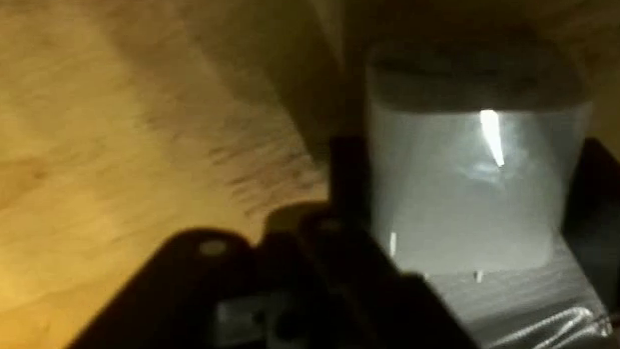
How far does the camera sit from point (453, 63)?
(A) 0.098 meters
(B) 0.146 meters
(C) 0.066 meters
(B) 0.146 meters
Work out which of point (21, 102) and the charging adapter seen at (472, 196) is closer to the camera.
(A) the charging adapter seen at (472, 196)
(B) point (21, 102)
(A) the charging adapter seen at (472, 196)
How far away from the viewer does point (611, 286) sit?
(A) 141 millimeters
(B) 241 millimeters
(A) 141 millimeters
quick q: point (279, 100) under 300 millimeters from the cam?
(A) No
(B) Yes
(B) Yes
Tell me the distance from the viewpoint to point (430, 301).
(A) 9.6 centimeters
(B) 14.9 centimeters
(A) 9.6 centimeters
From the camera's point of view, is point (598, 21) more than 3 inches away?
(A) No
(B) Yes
(B) Yes
